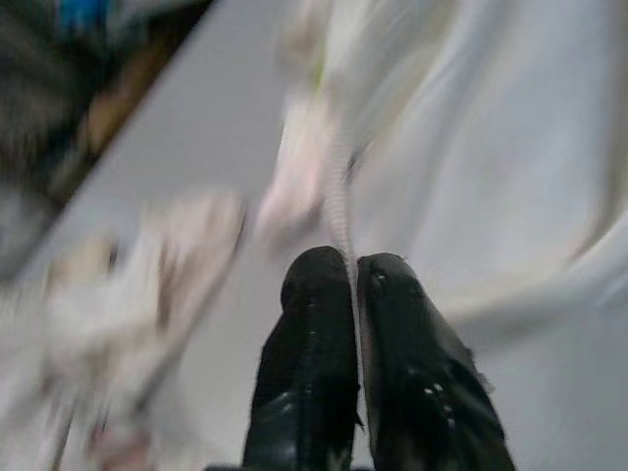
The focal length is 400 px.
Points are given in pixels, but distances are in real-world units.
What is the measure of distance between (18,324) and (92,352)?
7.7 cm

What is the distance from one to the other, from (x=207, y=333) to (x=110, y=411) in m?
0.09

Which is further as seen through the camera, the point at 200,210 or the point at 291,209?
the point at 200,210

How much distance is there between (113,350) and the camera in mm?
329

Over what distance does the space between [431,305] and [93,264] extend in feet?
1.40

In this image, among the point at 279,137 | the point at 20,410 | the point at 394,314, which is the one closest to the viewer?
the point at 394,314

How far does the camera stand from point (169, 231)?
15.47 inches

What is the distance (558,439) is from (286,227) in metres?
0.21

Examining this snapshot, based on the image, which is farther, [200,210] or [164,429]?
[200,210]

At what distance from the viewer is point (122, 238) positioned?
1.471 ft

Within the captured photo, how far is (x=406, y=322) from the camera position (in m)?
0.07

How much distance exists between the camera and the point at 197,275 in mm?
338

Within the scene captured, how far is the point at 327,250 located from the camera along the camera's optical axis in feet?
0.31

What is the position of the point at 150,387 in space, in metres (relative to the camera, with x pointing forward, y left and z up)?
(0.313, 0.130, -0.118)

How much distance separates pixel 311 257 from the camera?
9.0 centimetres

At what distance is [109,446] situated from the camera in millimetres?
262

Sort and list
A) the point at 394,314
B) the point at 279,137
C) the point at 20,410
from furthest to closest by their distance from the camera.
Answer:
1. the point at 279,137
2. the point at 20,410
3. the point at 394,314

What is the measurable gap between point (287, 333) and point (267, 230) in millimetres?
253

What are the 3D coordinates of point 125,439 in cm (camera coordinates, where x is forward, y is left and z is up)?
(27.3, 13.1, -13.9)

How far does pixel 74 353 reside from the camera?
0.32 metres

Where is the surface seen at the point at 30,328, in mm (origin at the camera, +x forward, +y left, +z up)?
(336, 242, -77)

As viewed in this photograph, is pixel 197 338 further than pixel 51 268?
No

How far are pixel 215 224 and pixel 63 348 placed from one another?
6.24 inches
